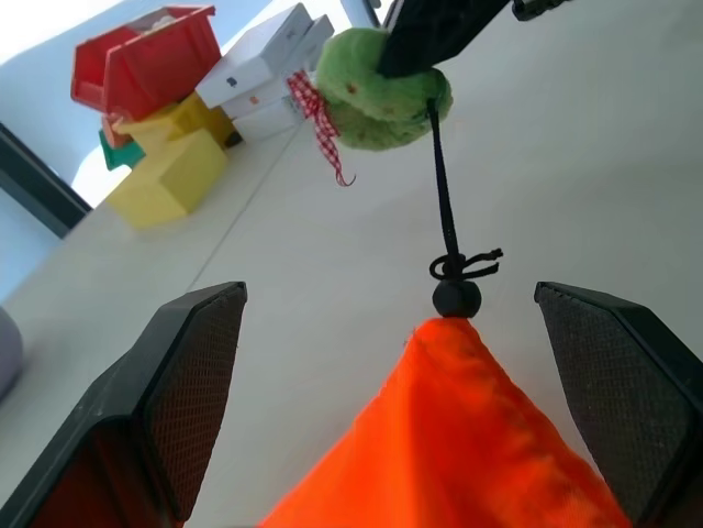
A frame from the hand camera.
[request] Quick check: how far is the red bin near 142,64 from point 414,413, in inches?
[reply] 20.0 inches
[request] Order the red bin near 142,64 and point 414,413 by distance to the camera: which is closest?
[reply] Point 414,413
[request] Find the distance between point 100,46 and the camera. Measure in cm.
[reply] 53.8 centimeters
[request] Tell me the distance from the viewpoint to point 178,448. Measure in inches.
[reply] 2.6 inches
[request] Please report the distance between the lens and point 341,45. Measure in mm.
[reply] 152 millimeters
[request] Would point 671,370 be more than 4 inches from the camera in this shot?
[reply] No
